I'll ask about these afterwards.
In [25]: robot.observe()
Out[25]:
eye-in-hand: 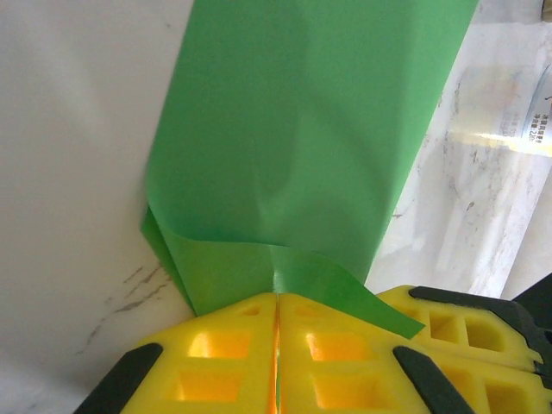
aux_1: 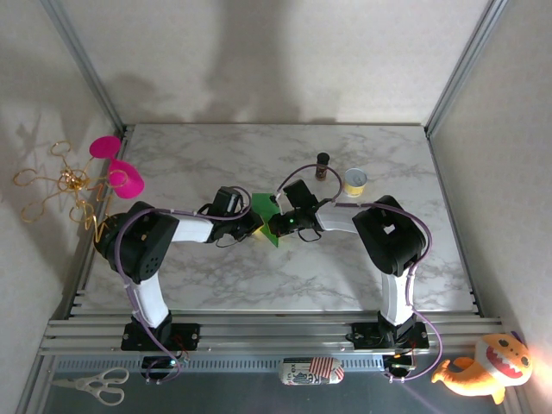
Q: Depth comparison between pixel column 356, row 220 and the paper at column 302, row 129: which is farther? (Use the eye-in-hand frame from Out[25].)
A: Pixel column 356, row 220.
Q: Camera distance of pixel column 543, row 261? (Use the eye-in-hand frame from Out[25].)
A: 54.8 cm.
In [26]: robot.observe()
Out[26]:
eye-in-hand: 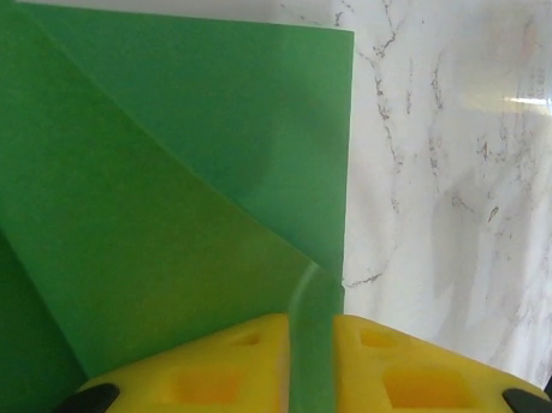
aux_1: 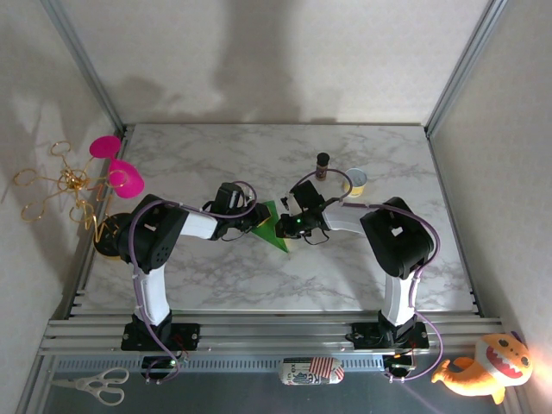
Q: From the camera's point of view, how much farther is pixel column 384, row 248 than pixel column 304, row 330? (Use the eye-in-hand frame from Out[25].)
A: 7.4 cm.
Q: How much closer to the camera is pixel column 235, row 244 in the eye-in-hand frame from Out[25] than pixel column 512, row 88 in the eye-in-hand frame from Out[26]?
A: 13.1 cm.
